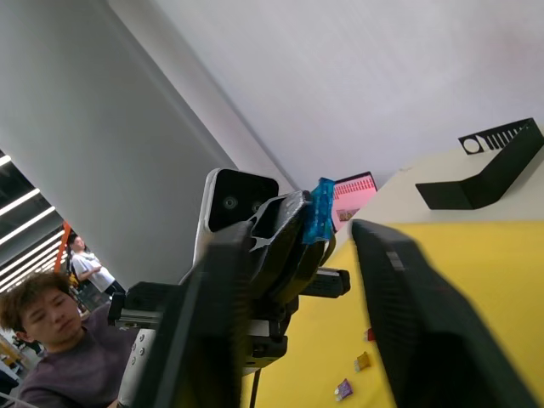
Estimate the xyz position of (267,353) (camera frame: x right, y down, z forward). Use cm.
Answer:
(-0.1, 5.9, 12.8)

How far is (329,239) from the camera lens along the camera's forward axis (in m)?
0.10

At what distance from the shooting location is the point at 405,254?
0.07 m

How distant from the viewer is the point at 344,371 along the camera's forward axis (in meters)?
0.36

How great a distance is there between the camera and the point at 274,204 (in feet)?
0.40

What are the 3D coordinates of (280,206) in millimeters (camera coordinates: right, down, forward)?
(4, 2, 115)

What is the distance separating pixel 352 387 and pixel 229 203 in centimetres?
25.7

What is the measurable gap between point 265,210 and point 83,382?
109.7 centimetres

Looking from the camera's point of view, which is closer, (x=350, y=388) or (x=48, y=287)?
(x=350, y=388)

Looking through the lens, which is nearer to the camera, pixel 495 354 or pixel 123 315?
pixel 495 354

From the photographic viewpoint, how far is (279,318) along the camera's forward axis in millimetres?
136

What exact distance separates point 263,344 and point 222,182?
0.330 feet

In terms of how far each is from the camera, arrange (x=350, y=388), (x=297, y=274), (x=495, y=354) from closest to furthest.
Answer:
(x=495, y=354) < (x=297, y=274) < (x=350, y=388)

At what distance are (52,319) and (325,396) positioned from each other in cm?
92.2

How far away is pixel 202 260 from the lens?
7.6cm

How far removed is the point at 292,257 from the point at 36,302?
1.10m

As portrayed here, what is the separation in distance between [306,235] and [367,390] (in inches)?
11.47

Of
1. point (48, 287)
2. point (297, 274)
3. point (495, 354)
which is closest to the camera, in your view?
point (495, 354)

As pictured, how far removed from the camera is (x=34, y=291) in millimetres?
944

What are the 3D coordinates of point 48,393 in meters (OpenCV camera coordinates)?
(-0.608, 0.528, 0.908)

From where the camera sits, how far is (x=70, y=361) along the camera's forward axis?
96.0 cm

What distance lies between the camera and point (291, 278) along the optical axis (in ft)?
0.38
